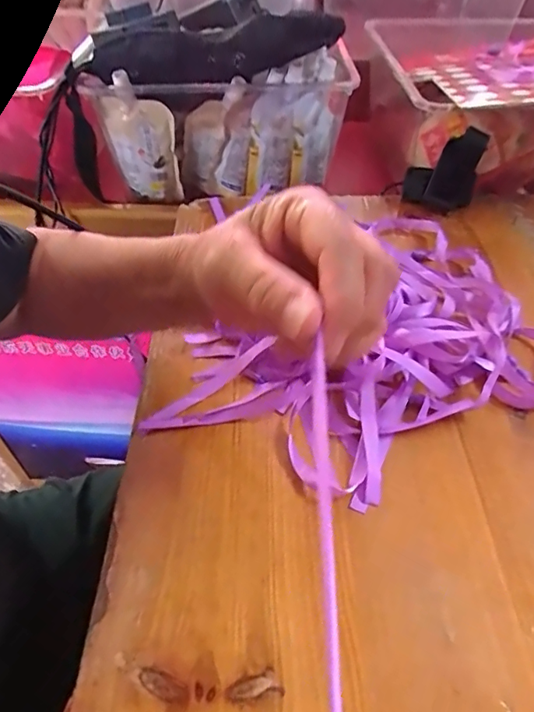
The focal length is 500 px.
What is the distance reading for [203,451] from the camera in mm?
336

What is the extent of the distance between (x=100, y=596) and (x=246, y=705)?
0.316ft

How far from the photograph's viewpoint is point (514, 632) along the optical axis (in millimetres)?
256

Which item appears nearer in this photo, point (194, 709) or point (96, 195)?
point (194, 709)

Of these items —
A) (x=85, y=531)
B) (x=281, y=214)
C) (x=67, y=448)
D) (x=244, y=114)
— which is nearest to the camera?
(x=281, y=214)

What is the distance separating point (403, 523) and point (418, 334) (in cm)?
13.6

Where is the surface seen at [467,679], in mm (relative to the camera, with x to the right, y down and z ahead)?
(97, 156, 241)

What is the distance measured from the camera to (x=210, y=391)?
1.205 ft

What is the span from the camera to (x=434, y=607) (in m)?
0.26

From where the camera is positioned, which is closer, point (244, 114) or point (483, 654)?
point (483, 654)

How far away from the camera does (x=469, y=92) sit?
1.683ft

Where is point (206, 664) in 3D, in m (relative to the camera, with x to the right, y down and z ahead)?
(-0.030, 0.153, 0.247)

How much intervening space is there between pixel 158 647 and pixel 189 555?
1.91 inches

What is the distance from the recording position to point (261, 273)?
8.20 inches

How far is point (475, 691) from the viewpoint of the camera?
0.24 metres

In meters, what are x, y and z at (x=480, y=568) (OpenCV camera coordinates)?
(0.120, 0.119, 0.279)

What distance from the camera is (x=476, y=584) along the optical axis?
0.27 metres

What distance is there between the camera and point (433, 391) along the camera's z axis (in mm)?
344

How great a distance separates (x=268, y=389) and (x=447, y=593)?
16.7cm

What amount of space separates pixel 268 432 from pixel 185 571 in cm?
10.2

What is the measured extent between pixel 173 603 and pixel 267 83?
1.678 ft

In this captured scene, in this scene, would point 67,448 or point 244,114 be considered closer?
point 244,114

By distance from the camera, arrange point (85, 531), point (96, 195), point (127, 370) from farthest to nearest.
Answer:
point (127, 370) → point (96, 195) → point (85, 531)
